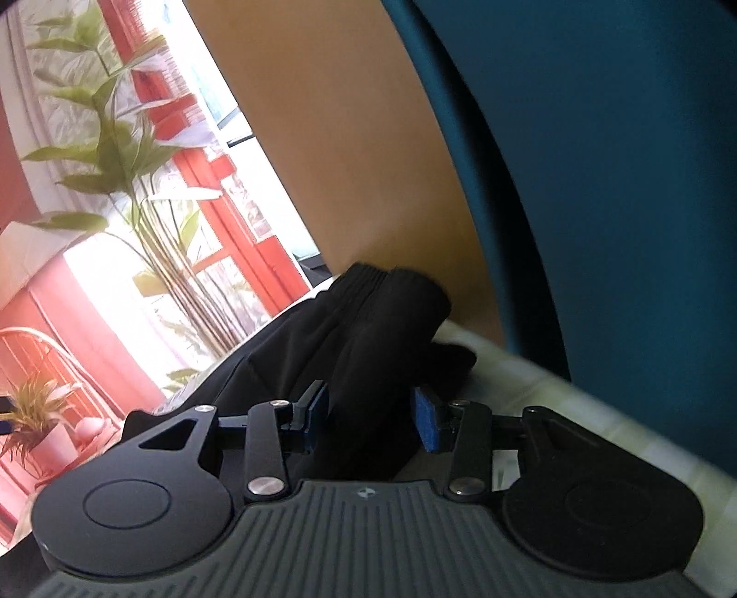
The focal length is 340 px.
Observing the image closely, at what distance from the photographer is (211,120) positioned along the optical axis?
551mm

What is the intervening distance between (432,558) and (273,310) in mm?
673

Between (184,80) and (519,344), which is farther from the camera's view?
(184,80)

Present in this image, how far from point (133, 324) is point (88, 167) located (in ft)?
1.034

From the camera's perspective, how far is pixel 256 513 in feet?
0.157

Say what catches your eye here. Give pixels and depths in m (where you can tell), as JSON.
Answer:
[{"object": "black pants", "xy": [369, 322]}, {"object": "teal panel", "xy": [599, 184]}, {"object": "tan board", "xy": [350, 138], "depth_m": 0.388}]

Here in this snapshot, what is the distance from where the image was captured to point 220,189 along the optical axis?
1.942 ft

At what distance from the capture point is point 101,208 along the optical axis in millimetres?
474

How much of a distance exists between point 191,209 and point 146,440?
607mm

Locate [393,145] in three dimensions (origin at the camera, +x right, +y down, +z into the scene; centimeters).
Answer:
(3.1, -18.0, 36.6)

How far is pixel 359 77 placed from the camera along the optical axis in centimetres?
32.7

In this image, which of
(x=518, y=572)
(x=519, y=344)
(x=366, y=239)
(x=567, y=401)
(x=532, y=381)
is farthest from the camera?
(x=366, y=239)

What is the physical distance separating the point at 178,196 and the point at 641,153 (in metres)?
0.659

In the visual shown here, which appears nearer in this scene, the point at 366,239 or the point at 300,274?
the point at 366,239

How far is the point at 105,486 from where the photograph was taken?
0.146 ft

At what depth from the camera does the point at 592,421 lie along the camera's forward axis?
149 mm

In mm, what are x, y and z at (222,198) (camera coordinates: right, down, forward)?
(-273, -199, 597)

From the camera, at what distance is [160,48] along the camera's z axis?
17.70 inches
